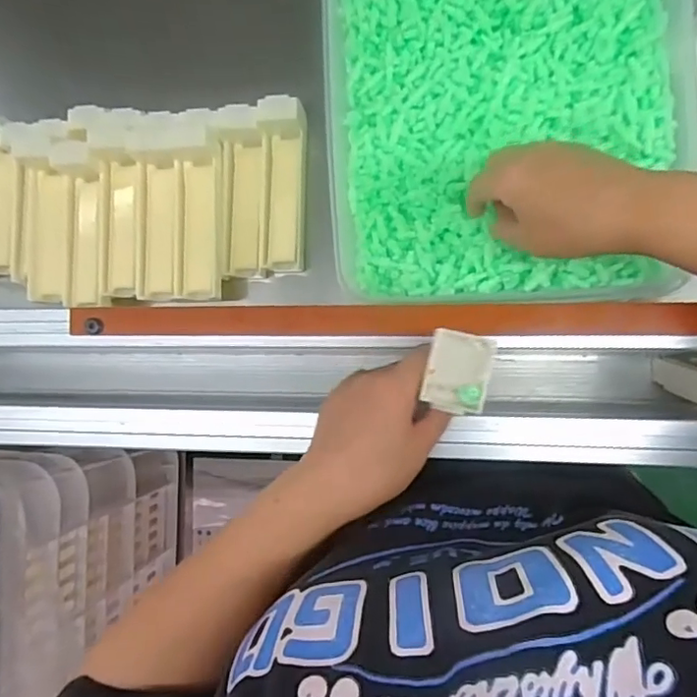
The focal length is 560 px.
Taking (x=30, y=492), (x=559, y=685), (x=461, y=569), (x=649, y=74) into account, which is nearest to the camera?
(x=559, y=685)

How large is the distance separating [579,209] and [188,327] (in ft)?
0.862

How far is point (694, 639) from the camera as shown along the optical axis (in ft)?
0.652

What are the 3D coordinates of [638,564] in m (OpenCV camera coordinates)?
(0.119, 0.089, 0.230)

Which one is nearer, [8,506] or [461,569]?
[461,569]

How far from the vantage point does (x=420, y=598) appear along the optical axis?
0.805ft

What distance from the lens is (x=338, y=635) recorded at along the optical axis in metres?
0.237

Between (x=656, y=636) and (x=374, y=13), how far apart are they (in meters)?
0.434

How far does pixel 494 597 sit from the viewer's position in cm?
23.2

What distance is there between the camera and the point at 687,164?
1.281 ft

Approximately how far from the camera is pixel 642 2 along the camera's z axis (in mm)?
401

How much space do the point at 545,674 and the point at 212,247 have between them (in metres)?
0.403

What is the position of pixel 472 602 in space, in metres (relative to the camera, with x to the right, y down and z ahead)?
(0.052, 0.106, 0.233)

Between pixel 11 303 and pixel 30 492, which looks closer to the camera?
pixel 30 492

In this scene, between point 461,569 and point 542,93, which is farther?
point 542,93

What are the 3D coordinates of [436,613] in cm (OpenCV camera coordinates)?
(3.7, 11.3, 23.6)

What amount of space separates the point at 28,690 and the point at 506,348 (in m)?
0.468

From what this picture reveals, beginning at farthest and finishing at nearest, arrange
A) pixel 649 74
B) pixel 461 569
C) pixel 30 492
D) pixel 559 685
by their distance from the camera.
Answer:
pixel 30 492 > pixel 649 74 > pixel 461 569 > pixel 559 685

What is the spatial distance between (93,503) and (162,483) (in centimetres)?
13.4

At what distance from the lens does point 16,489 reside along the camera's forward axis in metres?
0.426

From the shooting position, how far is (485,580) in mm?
243

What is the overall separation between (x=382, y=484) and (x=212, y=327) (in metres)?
0.166

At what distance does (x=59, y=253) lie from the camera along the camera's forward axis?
1.642 ft
